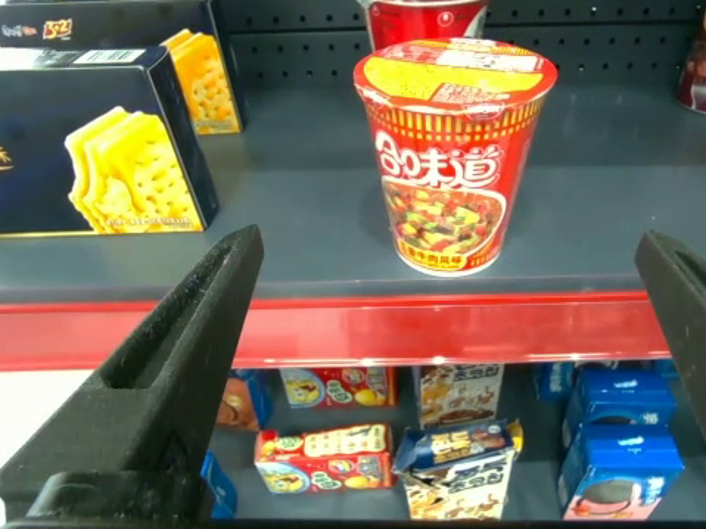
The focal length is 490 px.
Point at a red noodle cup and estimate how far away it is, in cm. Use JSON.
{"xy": [451, 90], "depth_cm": 19.8}
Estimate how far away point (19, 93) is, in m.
0.230
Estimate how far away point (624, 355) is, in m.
0.265
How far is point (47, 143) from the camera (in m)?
0.246
